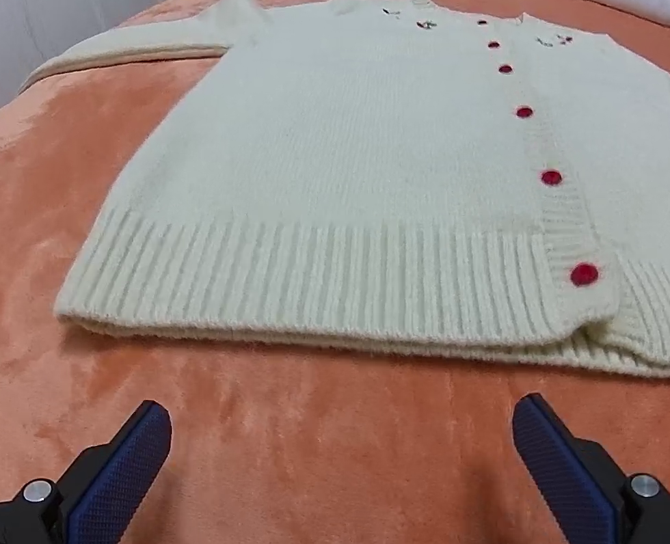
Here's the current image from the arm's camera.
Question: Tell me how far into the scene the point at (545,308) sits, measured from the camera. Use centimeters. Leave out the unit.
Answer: 15.4

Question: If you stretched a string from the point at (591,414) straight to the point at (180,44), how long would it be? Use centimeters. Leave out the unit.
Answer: 45.8

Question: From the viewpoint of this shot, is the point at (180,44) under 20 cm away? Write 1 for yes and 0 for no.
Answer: 0

